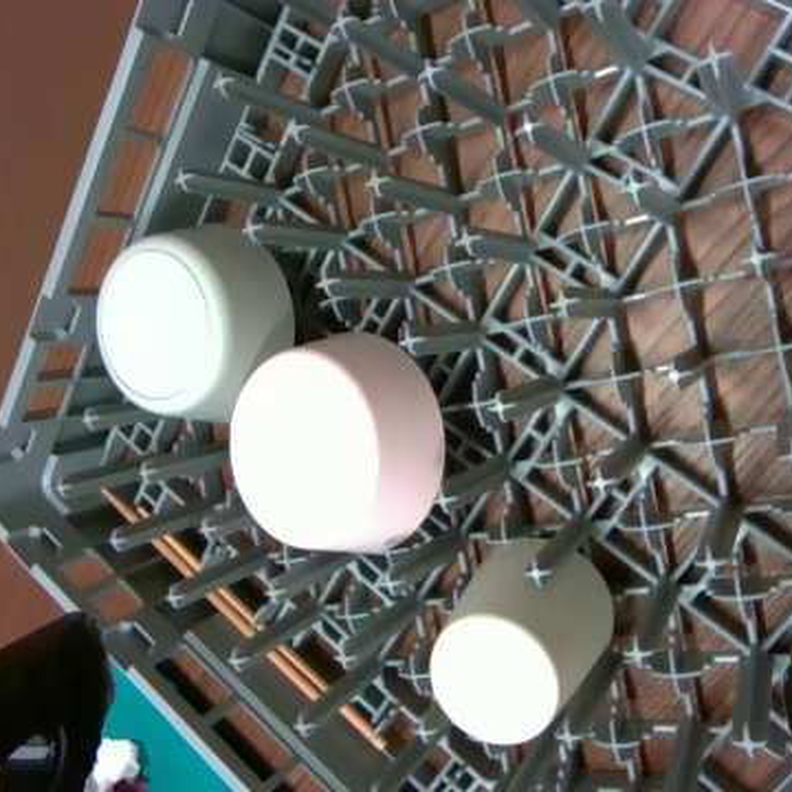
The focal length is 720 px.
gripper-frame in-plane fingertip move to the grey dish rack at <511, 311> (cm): 3.4 right / 4.9 down
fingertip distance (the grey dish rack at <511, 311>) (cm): 30.4
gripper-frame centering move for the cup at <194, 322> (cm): 13.2 left / 4.9 down
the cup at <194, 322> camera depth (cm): 37.0
